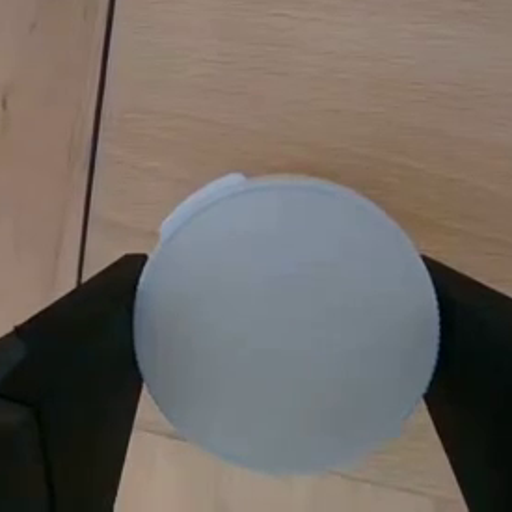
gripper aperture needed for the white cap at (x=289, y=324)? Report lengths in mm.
Something like 43 millimetres.
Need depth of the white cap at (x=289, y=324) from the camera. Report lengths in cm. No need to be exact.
Its depth is about 9 centimetres.
